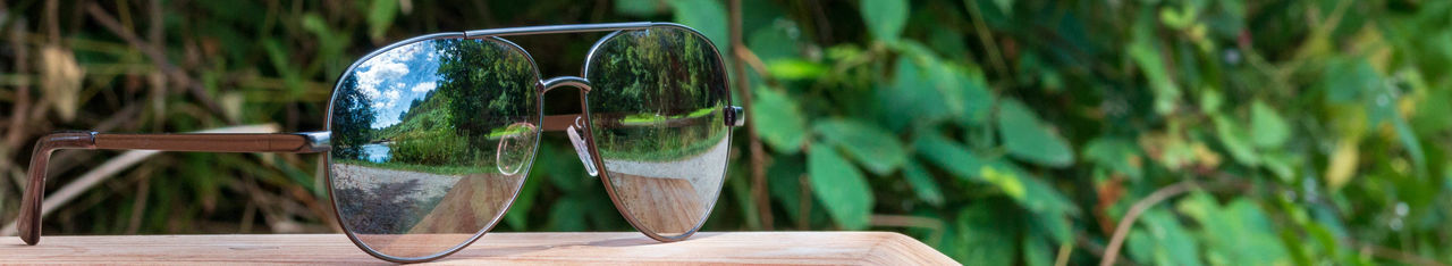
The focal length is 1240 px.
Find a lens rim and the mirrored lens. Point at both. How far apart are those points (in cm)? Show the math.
Lens rim: at (602, 163), depth ≈ 31.0 cm
Mirrored lens: at (433, 144), depth ≈ 28.8 cm
Gap across the image ≈ 3.7 cm
Depth gap = 31.0 - 28.8 = 2.2 cm
Total distance = √(gap across the image² + depth gap²) = √(3.7² + 2.2²) = 4.3 cm
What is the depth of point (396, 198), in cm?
28.3
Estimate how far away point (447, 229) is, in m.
0.282
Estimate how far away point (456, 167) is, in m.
0.292
